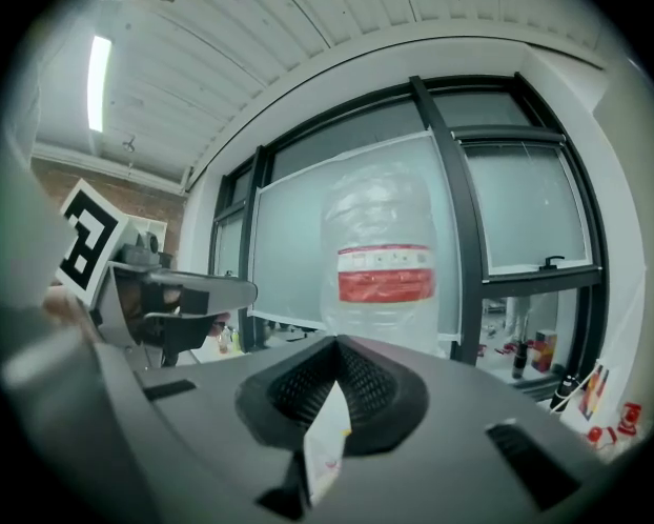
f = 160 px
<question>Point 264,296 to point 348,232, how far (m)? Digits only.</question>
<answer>1.212</answer>
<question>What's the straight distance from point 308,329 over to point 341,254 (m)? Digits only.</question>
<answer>0.962</answer>
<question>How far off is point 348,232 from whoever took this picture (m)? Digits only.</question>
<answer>0.282</answer>
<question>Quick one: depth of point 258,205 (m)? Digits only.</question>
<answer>1.458</answer>
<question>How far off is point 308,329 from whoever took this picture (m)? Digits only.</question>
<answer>1.096</answer>
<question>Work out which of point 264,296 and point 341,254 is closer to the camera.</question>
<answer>point 341,254</answer>
